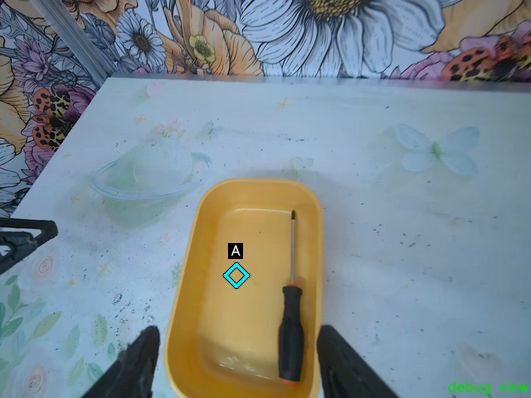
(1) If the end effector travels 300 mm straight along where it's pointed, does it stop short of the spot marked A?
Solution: no
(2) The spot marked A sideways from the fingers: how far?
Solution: Should be 1 mm to the left.
